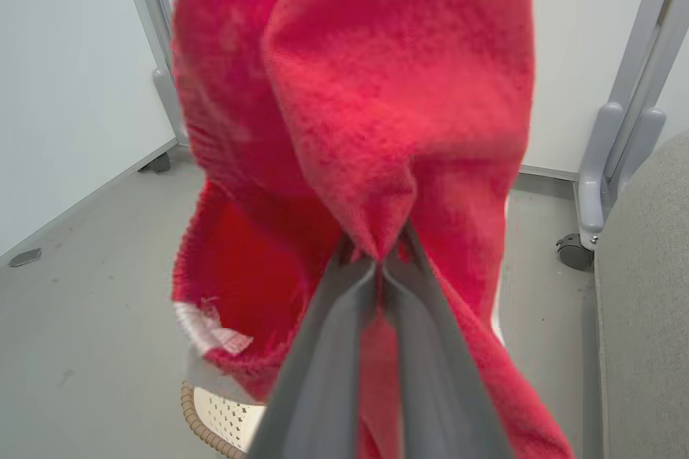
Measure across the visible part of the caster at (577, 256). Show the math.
Real size: about 6.5 cm
Opposite edges: (562, 238), (587, 268)
Size in pixels = sqrt((587 - 562)^2 + (268 - 238)^2) = 39 px
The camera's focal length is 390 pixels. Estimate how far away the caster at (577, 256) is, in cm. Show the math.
Distance from the camera = focal length * real size / size in pixels = 390 * 6.5 / 39 = 65.0 cm
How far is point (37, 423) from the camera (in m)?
0.51
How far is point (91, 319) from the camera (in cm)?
64.8
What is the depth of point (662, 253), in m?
0.35
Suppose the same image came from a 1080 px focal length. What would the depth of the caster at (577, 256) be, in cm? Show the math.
Distance from the camera = focal length * real size / size in pixels = 1080 * 6.5 / 39 = 180.0 cm
